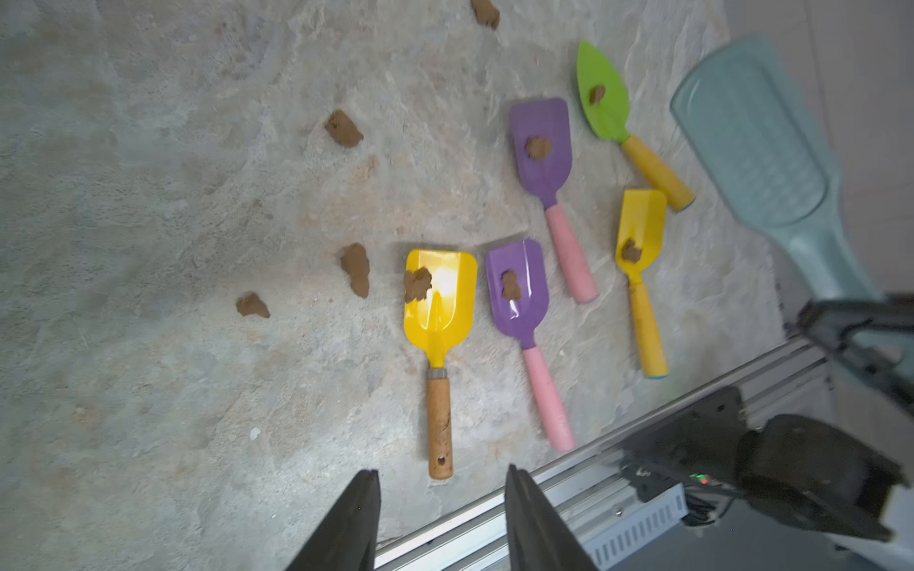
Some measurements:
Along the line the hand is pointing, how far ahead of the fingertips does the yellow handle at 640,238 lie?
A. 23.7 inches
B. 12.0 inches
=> B. 12.0 inches
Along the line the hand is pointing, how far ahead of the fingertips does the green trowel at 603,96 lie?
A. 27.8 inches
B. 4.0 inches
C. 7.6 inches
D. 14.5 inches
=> D. 14.5 inches
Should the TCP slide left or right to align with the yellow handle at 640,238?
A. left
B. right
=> B. right
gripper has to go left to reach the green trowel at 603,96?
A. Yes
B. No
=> B. No
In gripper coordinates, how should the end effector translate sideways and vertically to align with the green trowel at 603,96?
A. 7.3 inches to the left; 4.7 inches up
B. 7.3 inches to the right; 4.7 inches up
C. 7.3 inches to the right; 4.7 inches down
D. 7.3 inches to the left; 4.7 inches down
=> B. 7.3 inches to the right; 4.7 inches up
